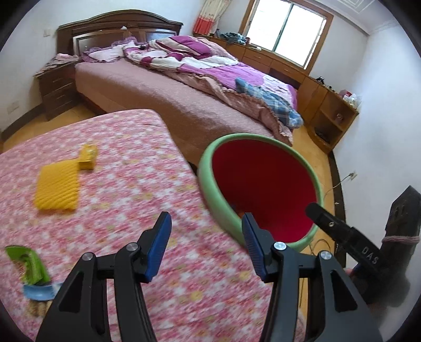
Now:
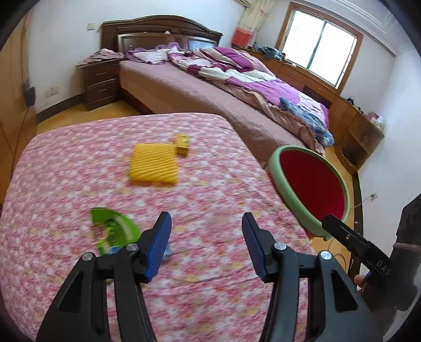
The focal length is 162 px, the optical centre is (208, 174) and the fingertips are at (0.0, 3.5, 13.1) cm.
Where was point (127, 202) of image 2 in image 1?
[36, 234]
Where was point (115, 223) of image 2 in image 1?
[28, 259]
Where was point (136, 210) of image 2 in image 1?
[42, 244]
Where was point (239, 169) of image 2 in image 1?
[153, 178]
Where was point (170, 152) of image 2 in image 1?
[71, 171]
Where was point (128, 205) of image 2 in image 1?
[37, 239]
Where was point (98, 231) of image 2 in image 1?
[19, 267]
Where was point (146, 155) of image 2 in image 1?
[49, 179]
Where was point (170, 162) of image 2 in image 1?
[69, 184]
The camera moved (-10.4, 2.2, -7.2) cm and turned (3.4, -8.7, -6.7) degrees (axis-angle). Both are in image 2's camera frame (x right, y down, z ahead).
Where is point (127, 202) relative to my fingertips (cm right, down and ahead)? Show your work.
Same point in image 1: (36, 234)
Lens distortion: too large to triangulate
Estimated depth ~ 20.8 cm
Right of the camera ~ -11.6 cm
Down from the camera ~ 4.0 cm
From the fingertips = (right, down, depth) - fingertips = (-11.6, 4.0, 20.8) - (0.0, 3.5, 13.1) = (-11.6, 0.5, 7.7) cm
If I closed now, would that point be between the fingertips? no
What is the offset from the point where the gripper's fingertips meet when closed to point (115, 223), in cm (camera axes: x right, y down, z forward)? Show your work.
Same point in image 1: (28, 259)
Lens distortion: too large to triangulate
Estimated depth ~ 17.6 cm
Right of the camera ~ -12.0 cm
Down from the camera ~ 6.3 cm
From the fingertips = (right, down, depth) - fingertips = (-12.0, 6.3, 17.6) - (0.0, 3.5, 13.1) = (-12.0, 2.8, 4.5) cm
If I closed now, would that point be between the fingertips? no
